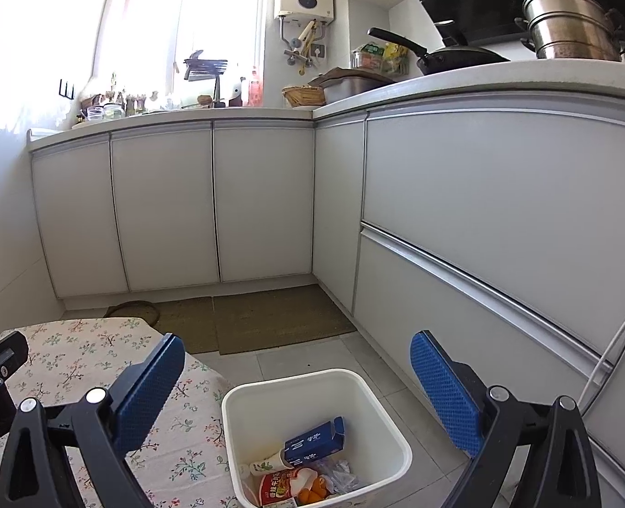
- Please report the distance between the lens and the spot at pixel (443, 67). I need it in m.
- approx. 0.585 m
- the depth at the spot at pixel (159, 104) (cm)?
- approx. 127.8 cm
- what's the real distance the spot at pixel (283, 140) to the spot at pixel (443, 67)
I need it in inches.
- approx. 25.7 in
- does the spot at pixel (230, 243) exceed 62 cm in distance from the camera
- yes
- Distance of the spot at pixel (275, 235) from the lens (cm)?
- approx. 114.6 cm
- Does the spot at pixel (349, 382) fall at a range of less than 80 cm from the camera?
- yes
